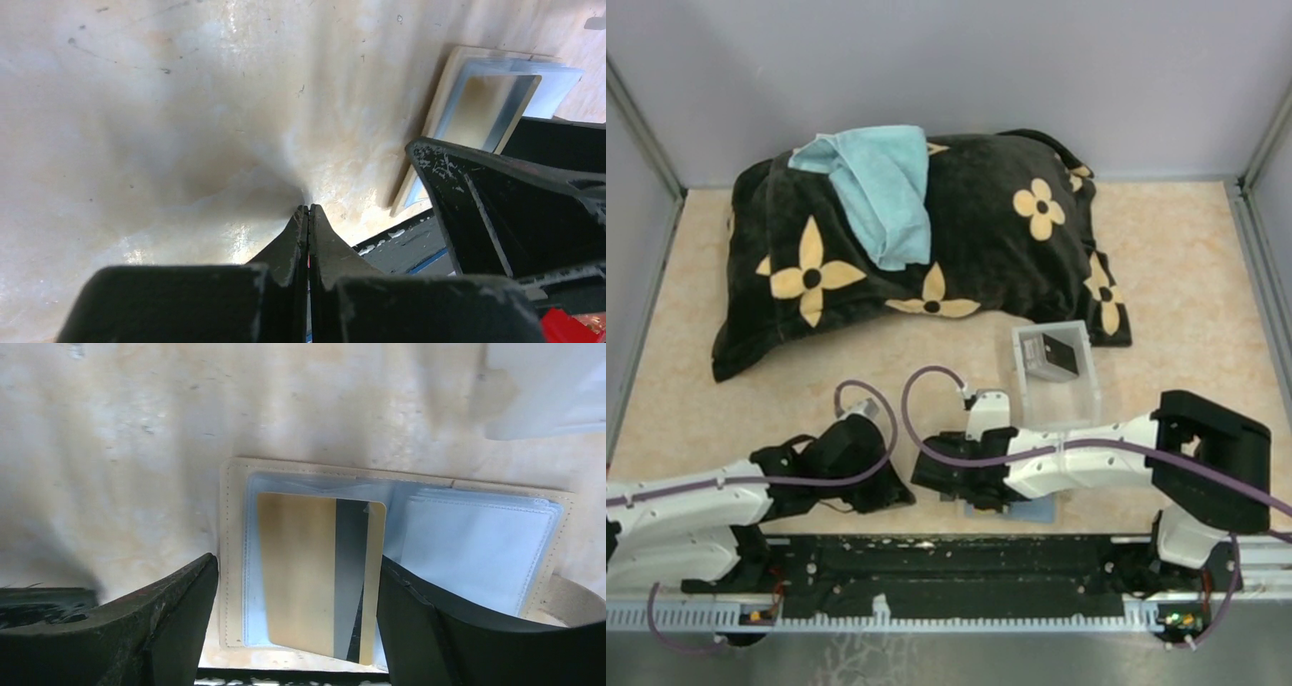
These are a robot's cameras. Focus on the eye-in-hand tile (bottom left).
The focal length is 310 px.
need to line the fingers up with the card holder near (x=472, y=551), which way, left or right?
Right

